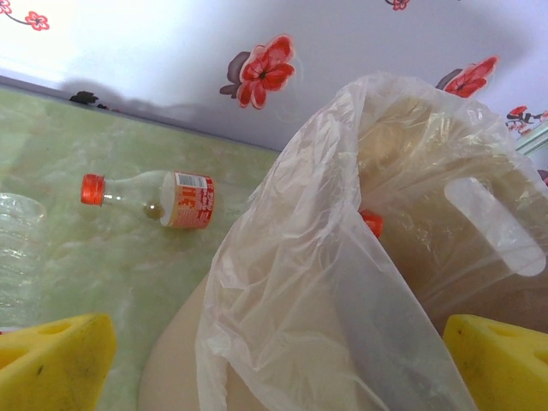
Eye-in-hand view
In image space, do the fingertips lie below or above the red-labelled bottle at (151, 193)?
below
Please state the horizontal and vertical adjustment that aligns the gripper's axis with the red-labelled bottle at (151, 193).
left: 142 mm and down: 96 mm
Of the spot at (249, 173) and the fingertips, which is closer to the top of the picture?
the spot at (249, 173)
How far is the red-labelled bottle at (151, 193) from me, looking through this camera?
370 mm
